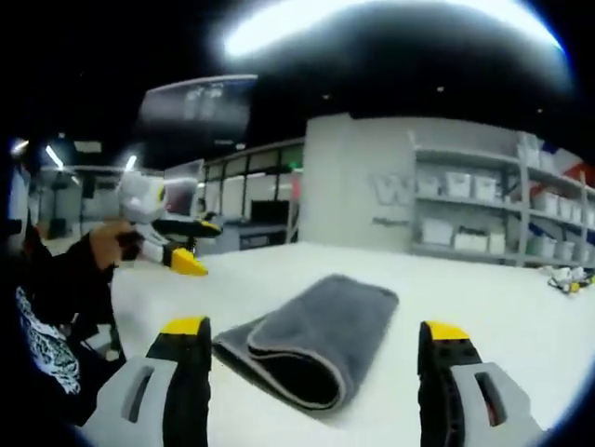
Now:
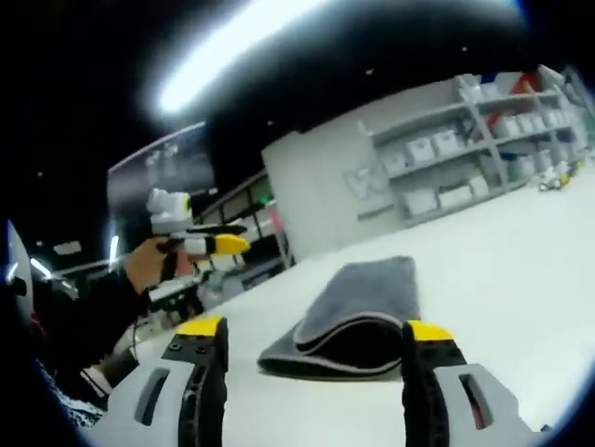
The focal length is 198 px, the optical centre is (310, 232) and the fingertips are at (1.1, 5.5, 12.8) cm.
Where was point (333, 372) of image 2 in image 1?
[272, 389]
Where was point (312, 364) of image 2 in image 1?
[255, 372]
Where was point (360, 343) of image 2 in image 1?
[301, 376]
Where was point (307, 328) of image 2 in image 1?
[263, 334]
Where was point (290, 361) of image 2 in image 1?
[237, 358]
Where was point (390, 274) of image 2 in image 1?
[367, 306]
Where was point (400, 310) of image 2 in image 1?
[351, 359]
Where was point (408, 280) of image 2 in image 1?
[380, 322]
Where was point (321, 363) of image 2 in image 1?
[263, 375]
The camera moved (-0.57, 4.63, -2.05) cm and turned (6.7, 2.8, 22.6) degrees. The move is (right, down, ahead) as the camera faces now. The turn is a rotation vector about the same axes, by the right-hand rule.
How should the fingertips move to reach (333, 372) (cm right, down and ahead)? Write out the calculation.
In image 1: (272, 389)
Lens distortion: too large to triangulate
Depth by eye ≈ 16.4 cm
Right of the camera ≈ 2.3 cm
Down from the camera ≈ 14.2 cm
Offset = (right, down, depth) - fingertips = (2.3, 14.2, 16.4) - (1.1, 5.5, 12.8) = (1.2, 8.7, 3.6) cm
Between the fingers? no
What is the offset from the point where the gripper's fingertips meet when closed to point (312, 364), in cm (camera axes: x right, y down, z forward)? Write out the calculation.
In image 1: (255, 372)
Lens distortion: too large to triangulate
Depth by eye ≈ 17.7 cm
Right of the camera ≈ 0.3 cm
Down from the camera ≈ 14.1 cm
Offset = (right, down, depth) - fingertips = (0.3, 14.1, 17.7) - (1.1, 5.5, 12.8) = (-0.8, 8.6, 4.9) cm
Between the fingers? no
